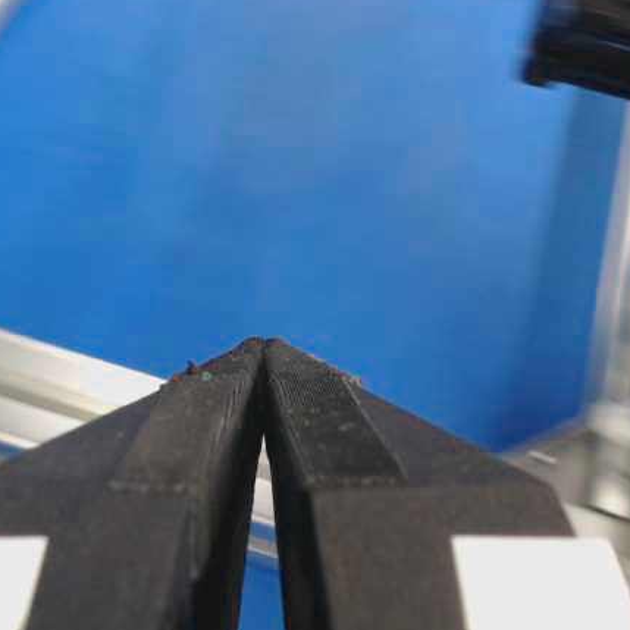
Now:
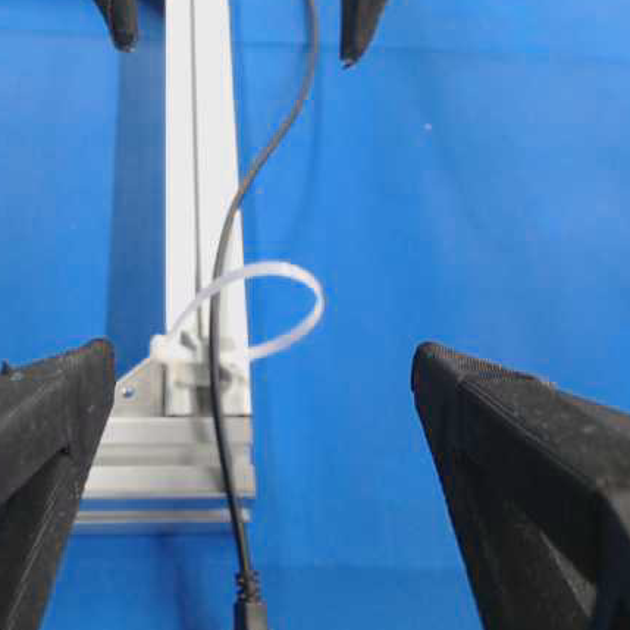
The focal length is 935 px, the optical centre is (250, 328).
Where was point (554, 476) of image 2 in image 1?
on the gripper
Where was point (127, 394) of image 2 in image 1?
[541, 462]
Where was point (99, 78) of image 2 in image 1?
hidden
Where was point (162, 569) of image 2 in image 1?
out of view
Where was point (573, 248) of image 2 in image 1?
out of view
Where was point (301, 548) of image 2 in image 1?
out of view
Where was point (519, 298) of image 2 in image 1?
out of view
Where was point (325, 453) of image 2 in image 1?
out of view
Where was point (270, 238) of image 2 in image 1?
out of view
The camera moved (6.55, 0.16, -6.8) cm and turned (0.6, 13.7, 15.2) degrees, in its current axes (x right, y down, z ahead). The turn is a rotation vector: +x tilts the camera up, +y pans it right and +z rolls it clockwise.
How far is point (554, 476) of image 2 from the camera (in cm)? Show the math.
Same point in image 1: it moves with the camera, so can't triangulate
Depth by eye ≈ 9.3 cm
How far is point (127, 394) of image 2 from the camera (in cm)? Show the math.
Same point in image 1: (541, 462)
Lens distortion: small
With the camera's turn undone = (541, 462) rotated by (-0.6, -13.7, -15.2) degrees = (336, 417)
Parallax in x = 336 − 127 = 209 px
Pixels from centre = 336 − 250 = 86 px
Depth = (focal length × move right − pixels from centre × move ahead) / parallax = (935 × 6.55 − 86 × (-6.8)) / 209 = (6124.25 − (-584.8)) / 209 = 6709.05 / 209 = 32.1 cm
